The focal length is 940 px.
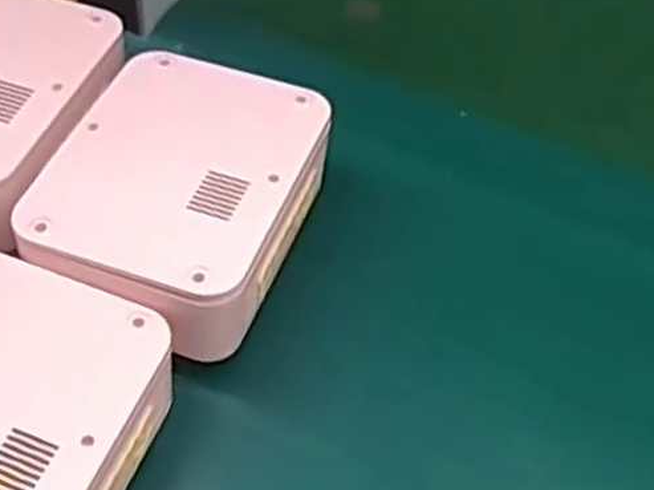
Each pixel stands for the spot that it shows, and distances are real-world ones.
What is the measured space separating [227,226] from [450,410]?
164 mm

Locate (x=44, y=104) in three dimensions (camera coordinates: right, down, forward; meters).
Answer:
(-0.123, -0.061, 0.402)

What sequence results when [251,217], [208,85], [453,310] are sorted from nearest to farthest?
[251,217], [208,85], [453,310]

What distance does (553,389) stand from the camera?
47.5cm

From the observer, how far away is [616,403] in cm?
47.7

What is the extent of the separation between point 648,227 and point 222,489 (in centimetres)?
24.6

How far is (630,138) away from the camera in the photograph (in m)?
0.500

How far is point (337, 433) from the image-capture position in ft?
1.443

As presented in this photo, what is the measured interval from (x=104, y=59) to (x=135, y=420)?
0.579 ft

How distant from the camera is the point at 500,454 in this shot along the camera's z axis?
18.48 inches

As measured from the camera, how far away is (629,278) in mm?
483

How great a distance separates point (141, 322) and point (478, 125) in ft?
0.724

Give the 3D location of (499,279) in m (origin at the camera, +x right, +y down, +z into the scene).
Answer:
(0.083, 0.017, 0.472)

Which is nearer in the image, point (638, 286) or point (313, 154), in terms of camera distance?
point (313, 154)

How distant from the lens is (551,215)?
19.02 inches

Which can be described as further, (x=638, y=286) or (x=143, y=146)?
(x=638, y=286)

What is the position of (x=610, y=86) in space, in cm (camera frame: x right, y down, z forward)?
(14.7, -8.2, 51.6)

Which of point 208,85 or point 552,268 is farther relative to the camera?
point 552,268

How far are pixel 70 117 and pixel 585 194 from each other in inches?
10.06

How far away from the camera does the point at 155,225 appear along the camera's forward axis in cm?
36.4

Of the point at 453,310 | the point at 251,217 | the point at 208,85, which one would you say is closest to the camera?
the point at 251,217

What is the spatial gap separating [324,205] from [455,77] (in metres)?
0.118

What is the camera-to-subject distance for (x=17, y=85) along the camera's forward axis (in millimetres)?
407
